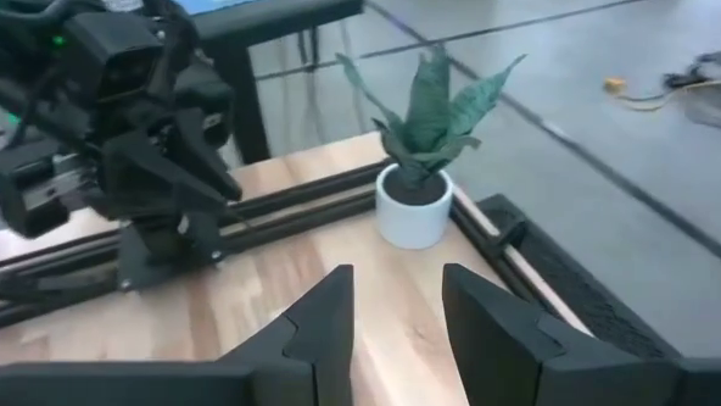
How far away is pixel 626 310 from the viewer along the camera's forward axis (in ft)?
2.31

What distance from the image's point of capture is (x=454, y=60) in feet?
9.21

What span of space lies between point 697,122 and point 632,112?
32.0 centimetres

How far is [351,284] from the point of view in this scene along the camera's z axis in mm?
98

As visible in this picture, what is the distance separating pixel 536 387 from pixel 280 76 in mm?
2807

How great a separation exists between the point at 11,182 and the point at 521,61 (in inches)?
119.37

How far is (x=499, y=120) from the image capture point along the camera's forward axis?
2.25 m

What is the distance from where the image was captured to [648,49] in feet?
9.31

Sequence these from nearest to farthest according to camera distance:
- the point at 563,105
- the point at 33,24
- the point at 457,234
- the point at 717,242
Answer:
the point at 33,24
the point at 457,234
the point at 717,242
the point at 563,105

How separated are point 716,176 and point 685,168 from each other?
4.93 inches

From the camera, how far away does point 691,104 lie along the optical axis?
230.7 cm

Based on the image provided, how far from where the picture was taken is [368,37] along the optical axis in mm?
3125

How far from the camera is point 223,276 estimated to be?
490 millimetres

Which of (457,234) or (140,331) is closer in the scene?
(140,331)

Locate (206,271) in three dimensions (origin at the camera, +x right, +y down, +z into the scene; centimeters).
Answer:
(-19.4, 8.6, 49.5)

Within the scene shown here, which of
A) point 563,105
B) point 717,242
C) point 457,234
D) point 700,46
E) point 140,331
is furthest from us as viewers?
point 700,46

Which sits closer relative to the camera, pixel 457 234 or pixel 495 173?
pixel 457 234

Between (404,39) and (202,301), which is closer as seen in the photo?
(202,301)

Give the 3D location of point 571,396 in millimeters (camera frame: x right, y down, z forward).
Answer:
(28, 26, 51)

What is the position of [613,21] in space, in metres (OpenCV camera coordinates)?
(2.077, -1.491, 3.237)

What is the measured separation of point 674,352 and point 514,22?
3217mm

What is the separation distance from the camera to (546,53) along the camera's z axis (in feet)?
9.34

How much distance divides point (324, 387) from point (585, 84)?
2.95 meters
